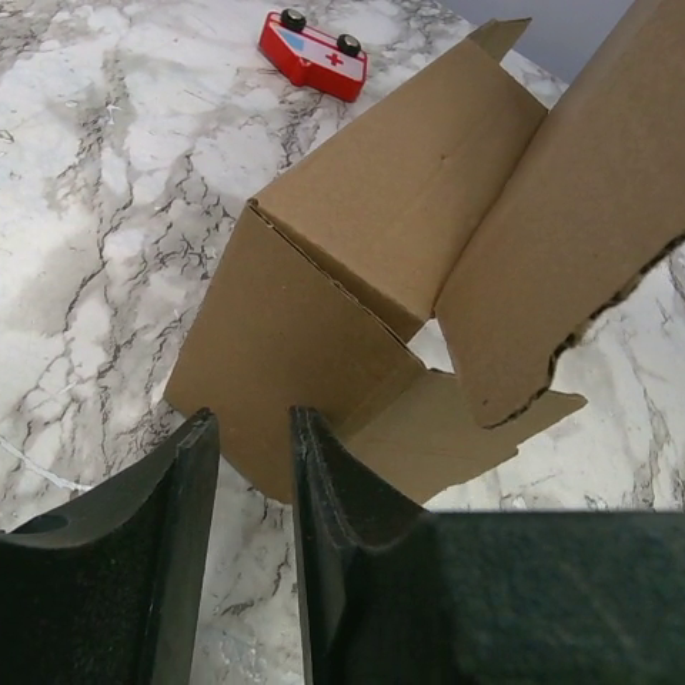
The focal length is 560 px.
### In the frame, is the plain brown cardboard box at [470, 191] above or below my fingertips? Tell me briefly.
In the frame, the plain brown cardboard box at [470, 191] is above the fingertips.

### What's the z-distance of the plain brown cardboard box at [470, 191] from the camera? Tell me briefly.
15.8 cm or so.

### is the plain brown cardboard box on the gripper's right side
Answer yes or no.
Yes.

